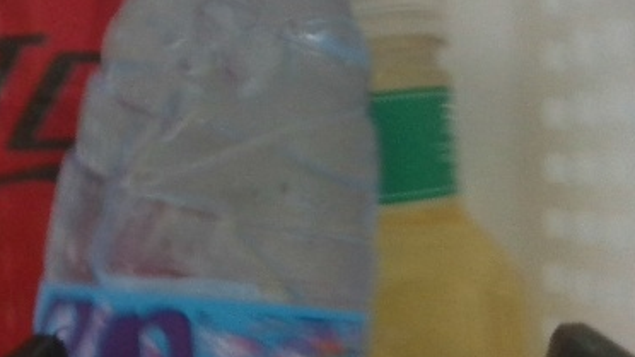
farther from camera: the point at (543, 209) or the point at (152, 26)?
1: the point at (543, 209)
2: the point at (152, 26)
1
Tell me the distance from the viewpoint to the point at (46, 325).
1: 9cm
2: 17cm
3: 4cm
2
is the point at (489, 200) more distant from the lens than the point at (273, 137)
1: Yes
2: No
1
distance camera the point at (557, 181)
1: 6cm
2: 11cm
3: 48cm
4: 23cm
4
Find the depth of the point at (128, 46).
1: 4cm
2: 9cm
3: 19cm
4: 2cm
3
What distance separates the point at (273, 137) from the point at (543, 209)?
1: 2cm
2: 3cm
3: 10cm
4: 6cm
3
